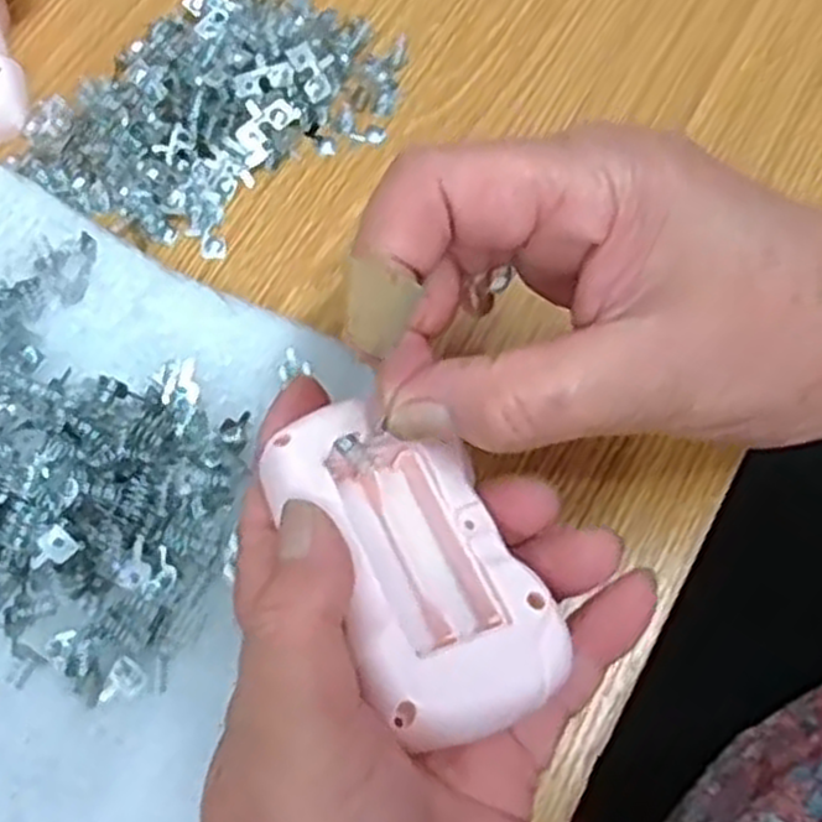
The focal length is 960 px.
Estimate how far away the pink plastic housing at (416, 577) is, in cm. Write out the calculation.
Endpoints: (325, 405), (498, 734)
Actual size ≈ 9.1 cm
Size in pixels = √((498 - 325)² + (734 - 405)²) = 372 px
Depth = focal length × actual size / size in pixels = 960 × 9.1 / 372 = 23.5 cm
